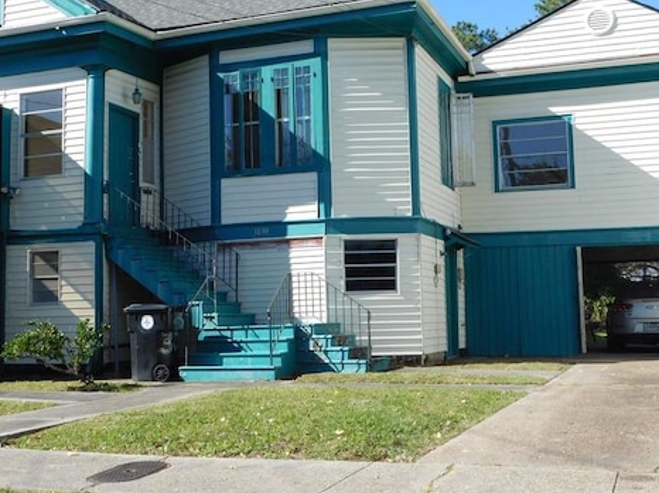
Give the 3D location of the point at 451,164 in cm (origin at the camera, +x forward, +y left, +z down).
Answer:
(1830, -250, -168)

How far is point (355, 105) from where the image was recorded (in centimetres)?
1585

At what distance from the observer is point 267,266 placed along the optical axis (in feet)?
52.3

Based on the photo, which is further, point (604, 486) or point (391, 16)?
point (391, 16)

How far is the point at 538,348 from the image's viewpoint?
61.4 ft

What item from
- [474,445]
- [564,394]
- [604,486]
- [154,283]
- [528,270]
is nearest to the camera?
[604,486]

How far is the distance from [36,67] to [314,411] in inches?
406

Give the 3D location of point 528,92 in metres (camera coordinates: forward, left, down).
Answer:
(19.12, -4.24, -3.30)

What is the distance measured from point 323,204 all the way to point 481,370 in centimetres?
393

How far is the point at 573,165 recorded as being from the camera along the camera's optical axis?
61.5ft

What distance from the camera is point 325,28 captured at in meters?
15.8

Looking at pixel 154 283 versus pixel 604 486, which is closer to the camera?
pixel 604 486

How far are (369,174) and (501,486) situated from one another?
1023 centimetres

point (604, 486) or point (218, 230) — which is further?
point (218, 230)

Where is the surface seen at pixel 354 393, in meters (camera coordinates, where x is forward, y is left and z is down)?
(11.02, -0.30, 1.81)

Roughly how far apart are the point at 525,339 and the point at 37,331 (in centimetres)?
1020

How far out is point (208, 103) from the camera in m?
16.6

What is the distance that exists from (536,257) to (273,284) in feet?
20.1

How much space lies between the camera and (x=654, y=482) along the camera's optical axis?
6.05 m

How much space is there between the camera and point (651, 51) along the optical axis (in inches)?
726

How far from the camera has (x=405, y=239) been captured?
15.7 m

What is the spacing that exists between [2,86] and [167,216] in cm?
402

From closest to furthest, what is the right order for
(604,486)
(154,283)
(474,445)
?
1. (604,486)
2. (474,445)
3. (154,283)
